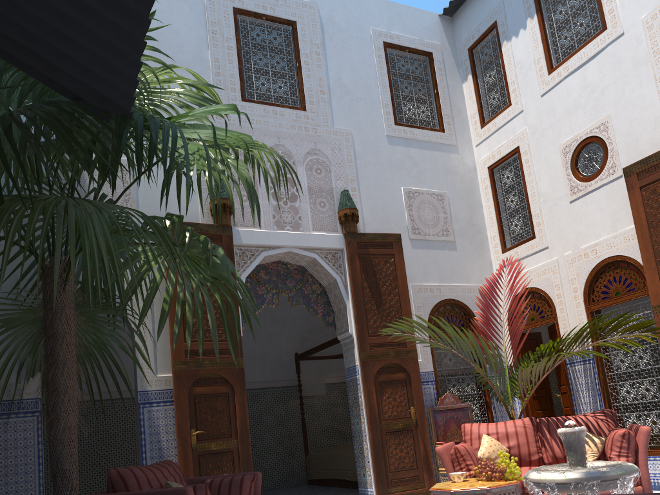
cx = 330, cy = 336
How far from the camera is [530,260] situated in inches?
218

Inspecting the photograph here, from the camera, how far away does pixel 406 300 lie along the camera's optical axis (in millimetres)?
5312

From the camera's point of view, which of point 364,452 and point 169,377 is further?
point 364,452

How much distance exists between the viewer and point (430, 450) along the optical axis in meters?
5.09

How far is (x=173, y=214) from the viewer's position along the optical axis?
308 centimetres

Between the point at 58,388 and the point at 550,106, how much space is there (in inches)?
190

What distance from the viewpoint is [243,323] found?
5.01 metres

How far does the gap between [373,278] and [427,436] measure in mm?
1530

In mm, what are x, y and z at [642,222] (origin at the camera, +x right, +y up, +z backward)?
(2413, 884, -4353)

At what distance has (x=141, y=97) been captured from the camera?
3.25 meters

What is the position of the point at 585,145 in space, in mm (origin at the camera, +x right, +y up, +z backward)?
(2246, 1681, -4961)

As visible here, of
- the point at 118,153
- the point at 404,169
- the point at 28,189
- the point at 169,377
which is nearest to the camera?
the point at 28,189

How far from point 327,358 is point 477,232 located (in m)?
2.76

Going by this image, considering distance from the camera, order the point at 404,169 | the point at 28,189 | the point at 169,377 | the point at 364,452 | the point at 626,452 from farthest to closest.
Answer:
the point at 404,169 → the point at 364,452 → the point at 169,377 → the point at 626,452 → the point at 28,189

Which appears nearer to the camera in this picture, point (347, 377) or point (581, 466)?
point (581, 466)

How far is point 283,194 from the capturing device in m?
5.11

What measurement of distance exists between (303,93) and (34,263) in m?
2.97

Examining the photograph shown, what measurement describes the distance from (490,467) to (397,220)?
2.90m

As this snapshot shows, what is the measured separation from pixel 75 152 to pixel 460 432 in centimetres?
416

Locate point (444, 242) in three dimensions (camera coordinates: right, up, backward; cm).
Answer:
(118, 97, -581)

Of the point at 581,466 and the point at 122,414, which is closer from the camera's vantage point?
the point at 581,466

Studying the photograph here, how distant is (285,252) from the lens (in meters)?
5.07

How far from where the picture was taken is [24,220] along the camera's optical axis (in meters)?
4.16
